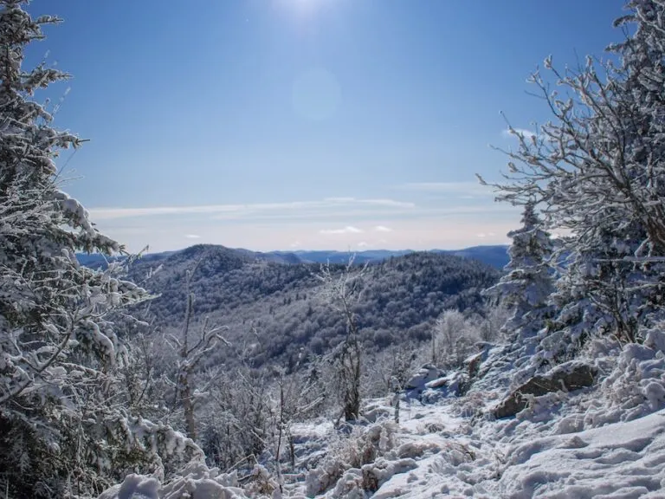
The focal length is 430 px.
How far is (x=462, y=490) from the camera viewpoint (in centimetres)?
368

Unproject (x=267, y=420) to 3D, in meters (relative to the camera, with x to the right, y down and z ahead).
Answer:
(-1.99, 5.29, 13.31)

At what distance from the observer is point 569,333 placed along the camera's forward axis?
486 inches

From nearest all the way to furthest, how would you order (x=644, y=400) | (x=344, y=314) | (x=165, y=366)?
(x=644, y=400) < (x=344, y=314) < (x=165, y=366)

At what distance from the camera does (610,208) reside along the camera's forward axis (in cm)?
597

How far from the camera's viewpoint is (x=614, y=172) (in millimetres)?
5217

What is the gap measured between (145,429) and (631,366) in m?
6.58

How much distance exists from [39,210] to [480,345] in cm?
2177

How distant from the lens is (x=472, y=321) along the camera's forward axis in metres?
68.7

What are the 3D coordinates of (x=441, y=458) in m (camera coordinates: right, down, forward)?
(1.15, 2.22, 4.53)

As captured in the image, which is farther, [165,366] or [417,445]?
[165,366]

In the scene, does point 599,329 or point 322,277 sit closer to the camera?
point 599,329

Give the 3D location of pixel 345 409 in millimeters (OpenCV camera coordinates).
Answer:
(421, 5251, 14094)

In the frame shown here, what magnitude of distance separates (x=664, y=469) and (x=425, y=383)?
1814 cm

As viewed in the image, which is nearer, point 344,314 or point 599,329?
point 599,329

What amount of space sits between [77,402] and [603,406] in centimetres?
730

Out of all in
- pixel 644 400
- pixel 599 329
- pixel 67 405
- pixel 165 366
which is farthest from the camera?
pixel 165 366

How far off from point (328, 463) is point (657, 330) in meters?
4.27

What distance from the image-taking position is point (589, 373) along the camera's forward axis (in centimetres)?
579

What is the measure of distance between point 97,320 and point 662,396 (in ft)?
25.1

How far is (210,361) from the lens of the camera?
76.1m

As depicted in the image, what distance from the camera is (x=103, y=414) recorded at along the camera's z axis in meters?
6.63

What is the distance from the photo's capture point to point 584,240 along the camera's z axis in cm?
605
